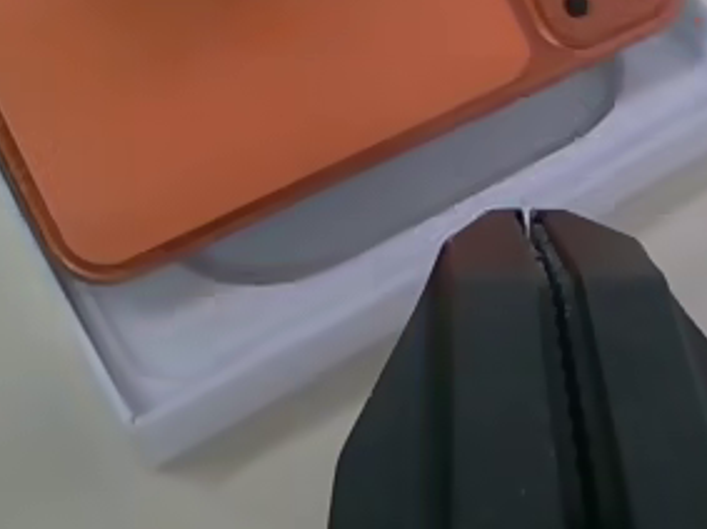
The distance separating the surface at (x=288, y=305) and the surface at (x=221, y=435) is roughly 28 mm.
The surface at (x=475, y=175) sits 218 mm from the camera.
Seen from the camera, the surface at (x=605, y=385) lies at a depth of 66 mm.
From the look of it, the surface at (x=233, y=155) is 194 mm from the camera.
The camera sees the surface at (x=288, y=305) at a depth of 202 mm.
